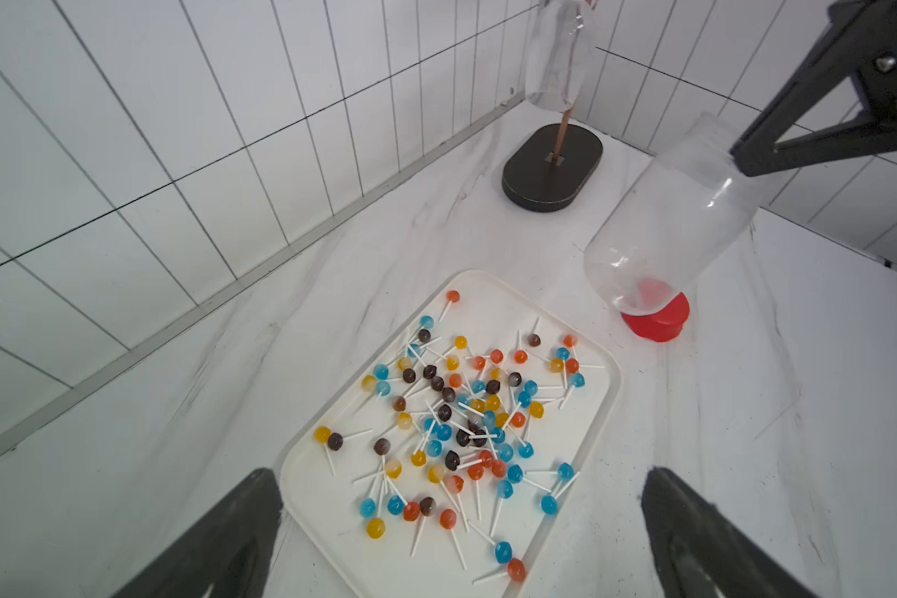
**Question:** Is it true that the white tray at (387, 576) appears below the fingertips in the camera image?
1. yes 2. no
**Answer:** 1

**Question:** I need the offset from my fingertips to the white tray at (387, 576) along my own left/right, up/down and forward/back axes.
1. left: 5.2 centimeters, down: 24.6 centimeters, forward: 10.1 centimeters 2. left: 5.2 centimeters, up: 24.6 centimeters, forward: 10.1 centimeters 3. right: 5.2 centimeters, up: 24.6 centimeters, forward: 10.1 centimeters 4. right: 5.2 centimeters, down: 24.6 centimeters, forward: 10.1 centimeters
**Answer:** 1

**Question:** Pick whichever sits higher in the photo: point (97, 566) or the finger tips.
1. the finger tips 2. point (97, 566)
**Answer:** 1

